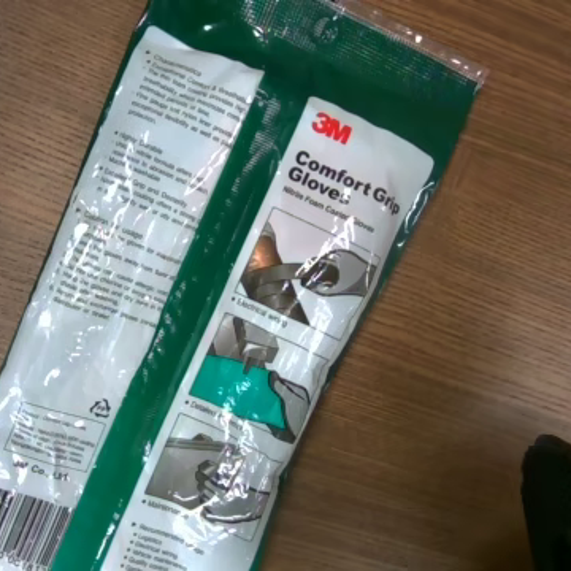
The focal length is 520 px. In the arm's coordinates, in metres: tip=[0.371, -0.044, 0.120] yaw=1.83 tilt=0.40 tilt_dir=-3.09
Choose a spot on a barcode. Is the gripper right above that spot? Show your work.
Barcode: at (27, 521)
Going straight down, the gripper lands at: (230, 347)
Gap right in the picture: about -0.085 m
Gap up in the picture: about -0.074 m
Picture right, in the arm's axes = (cos(yaw), sin(yaw)) = (cos(1.83), sin(1.83)) = (-0.256, 0.967)
Picture up, in the arm's axes = (-sin(yaw), cos(yaw)) = (-0.967, -0.256)
Move = gap right * picture right + gap up * picture up = -0.085 * (-0.256, 0.967) + (-0.074) * (-0.967, -0.256) = (0.093, -0.063) m
Target = tip + move = (0.371, -0.044) + (0.093, -0.063) = (0.464, -0.107) m
Distance to move = sqrt(0.093^2 + (-0.063)^2) = 0.112 m
Lined up (within 0.02 m)? 0.112 >= 0.02, so no
